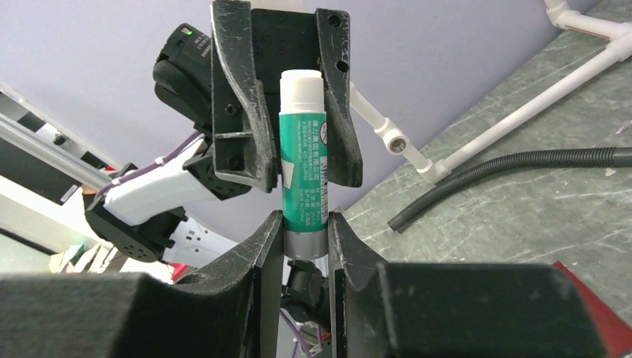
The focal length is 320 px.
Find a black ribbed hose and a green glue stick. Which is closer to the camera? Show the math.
Black ribbed hose: at (507, 168), depth: about 52.1 cm
Green glue stick: at (302, 164), depth: about 12.8 cm
Compare the depths: 12.8 < 52.1
Answer: green glue stick
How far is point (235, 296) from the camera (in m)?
0.062
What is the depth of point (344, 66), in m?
0.188
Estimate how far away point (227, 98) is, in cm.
18.6
